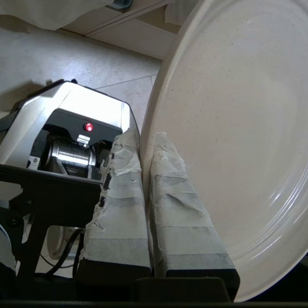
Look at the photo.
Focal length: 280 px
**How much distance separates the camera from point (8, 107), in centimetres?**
96.9 cm

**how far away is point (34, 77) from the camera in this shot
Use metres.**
0.993 m

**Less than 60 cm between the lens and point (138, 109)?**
no

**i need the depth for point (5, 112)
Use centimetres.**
96.5 cm

